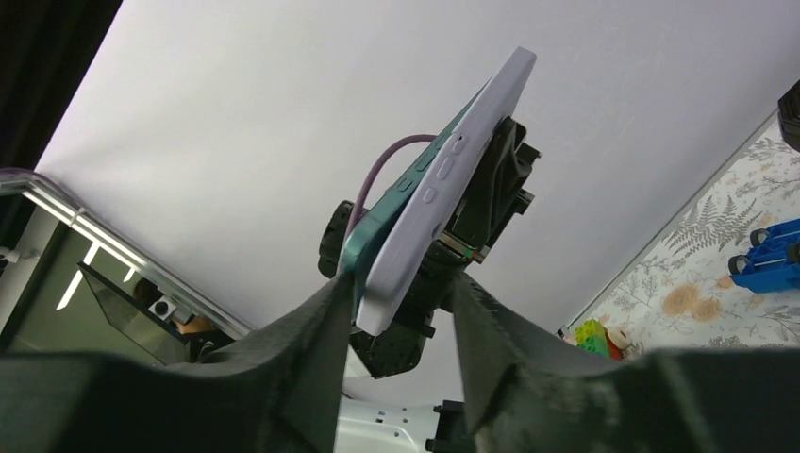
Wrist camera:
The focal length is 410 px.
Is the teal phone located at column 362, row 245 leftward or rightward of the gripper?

left

